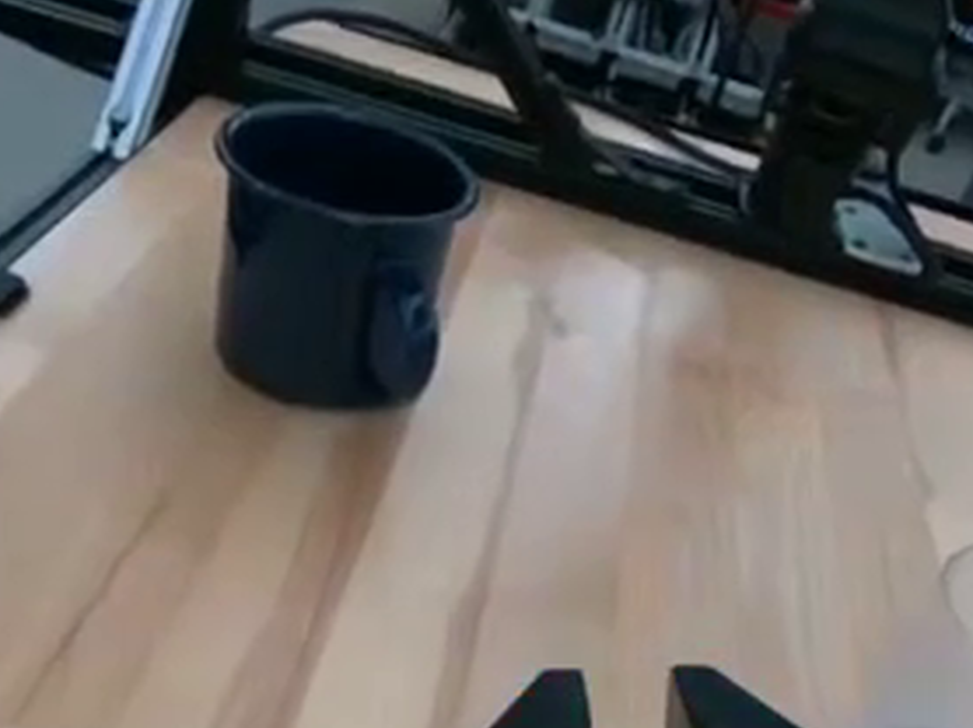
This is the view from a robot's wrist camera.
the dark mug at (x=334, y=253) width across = 8.6 cm
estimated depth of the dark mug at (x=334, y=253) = 40.5 cm
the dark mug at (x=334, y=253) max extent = 12.5 cm
